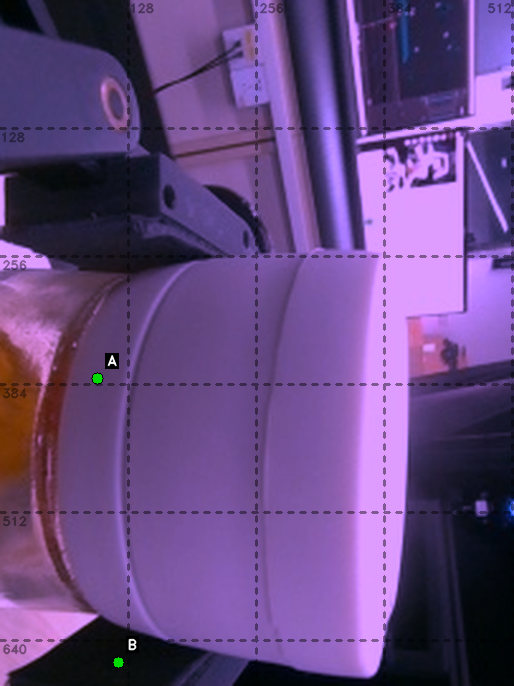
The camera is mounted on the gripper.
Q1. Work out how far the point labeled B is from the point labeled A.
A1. 4.6 centimeters

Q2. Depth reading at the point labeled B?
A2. 8.1 centimeters

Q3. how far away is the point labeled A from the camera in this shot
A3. 7.1 centimeters

